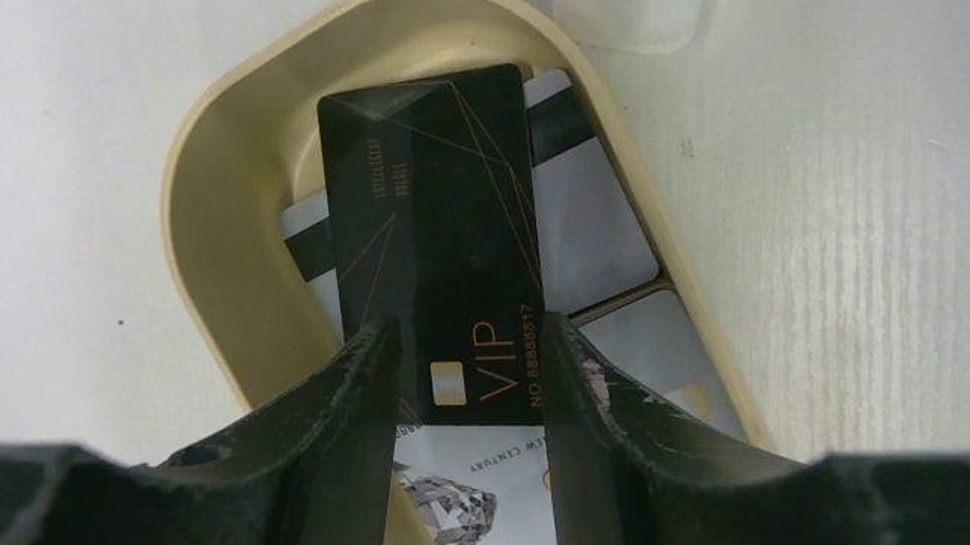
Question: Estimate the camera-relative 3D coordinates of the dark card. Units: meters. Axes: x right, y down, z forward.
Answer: (-0.012, -0.024, 0.145)

